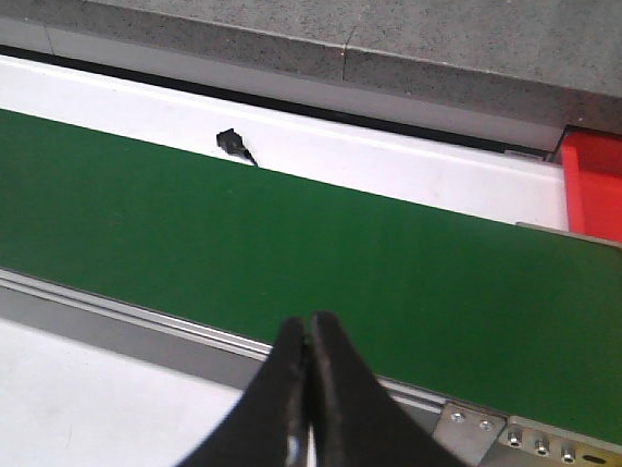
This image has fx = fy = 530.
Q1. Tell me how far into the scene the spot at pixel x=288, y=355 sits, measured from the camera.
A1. 9 centimeters

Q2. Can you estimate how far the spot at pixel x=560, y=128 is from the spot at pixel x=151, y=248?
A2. 41 centimeters

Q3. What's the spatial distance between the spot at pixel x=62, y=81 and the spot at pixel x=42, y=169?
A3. 25 centimeters

